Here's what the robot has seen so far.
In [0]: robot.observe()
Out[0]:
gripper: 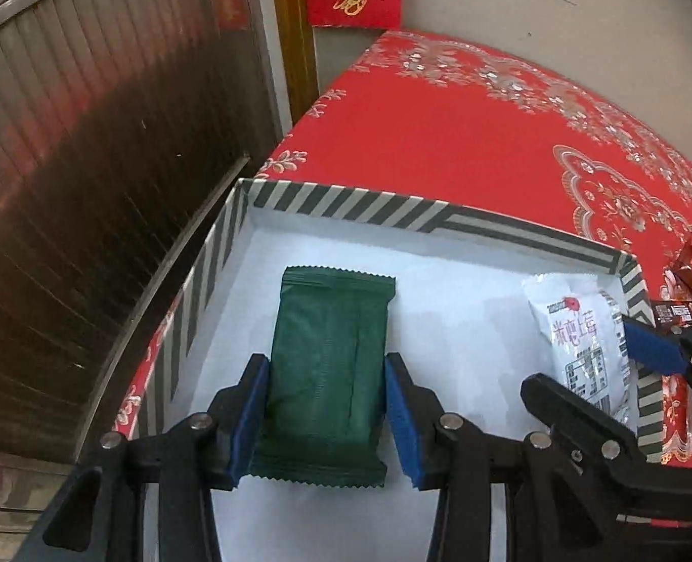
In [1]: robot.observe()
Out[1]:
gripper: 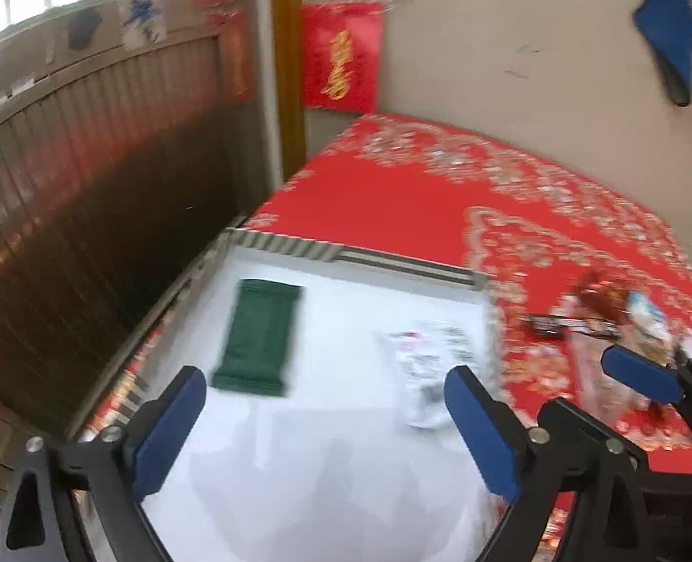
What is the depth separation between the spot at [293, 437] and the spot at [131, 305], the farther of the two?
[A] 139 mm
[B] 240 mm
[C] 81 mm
B
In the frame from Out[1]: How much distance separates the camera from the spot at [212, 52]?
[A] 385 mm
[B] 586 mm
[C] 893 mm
A
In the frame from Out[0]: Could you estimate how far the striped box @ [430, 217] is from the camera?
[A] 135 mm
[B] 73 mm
A
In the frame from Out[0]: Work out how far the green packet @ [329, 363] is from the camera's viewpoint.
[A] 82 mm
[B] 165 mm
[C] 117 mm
C
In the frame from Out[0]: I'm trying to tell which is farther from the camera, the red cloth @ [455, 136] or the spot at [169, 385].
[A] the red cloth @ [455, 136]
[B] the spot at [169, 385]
A
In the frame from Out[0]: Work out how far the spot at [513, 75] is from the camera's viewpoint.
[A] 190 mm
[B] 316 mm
B
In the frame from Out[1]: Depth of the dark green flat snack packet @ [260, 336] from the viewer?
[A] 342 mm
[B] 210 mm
B
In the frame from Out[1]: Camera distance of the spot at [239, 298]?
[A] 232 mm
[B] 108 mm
A
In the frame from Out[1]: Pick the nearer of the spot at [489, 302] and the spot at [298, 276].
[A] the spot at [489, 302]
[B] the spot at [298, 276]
A
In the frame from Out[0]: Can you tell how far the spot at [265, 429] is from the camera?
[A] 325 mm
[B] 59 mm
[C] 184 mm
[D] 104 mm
D
